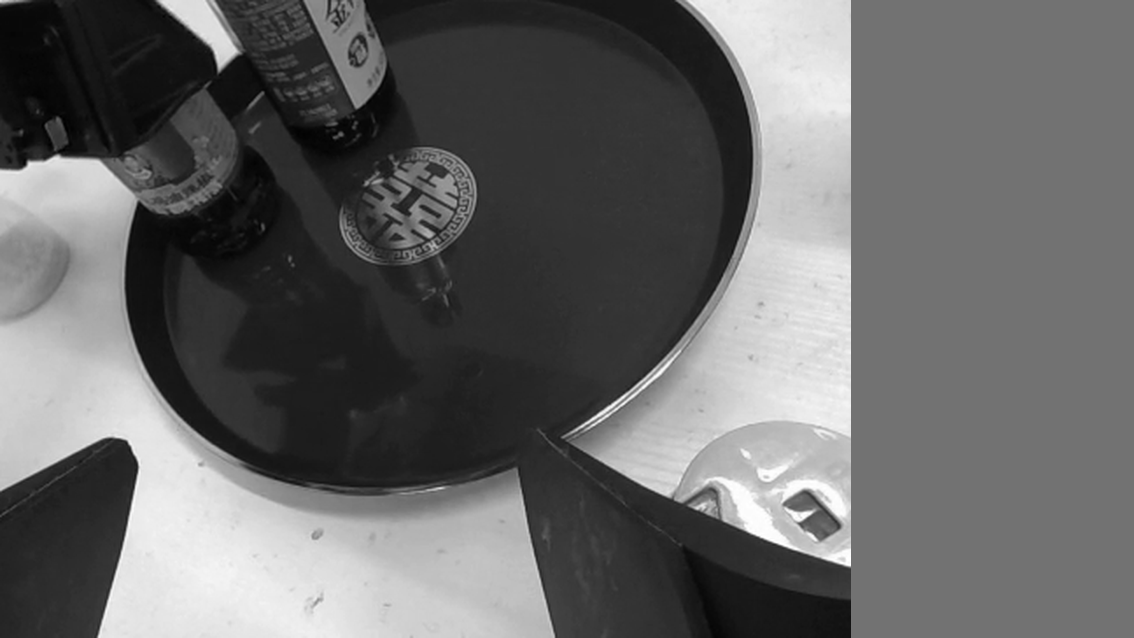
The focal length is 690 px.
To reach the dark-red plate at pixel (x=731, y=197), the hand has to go right.
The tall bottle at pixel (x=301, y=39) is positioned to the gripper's left.
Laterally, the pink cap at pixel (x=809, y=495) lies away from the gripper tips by 10.1 cm to the right.
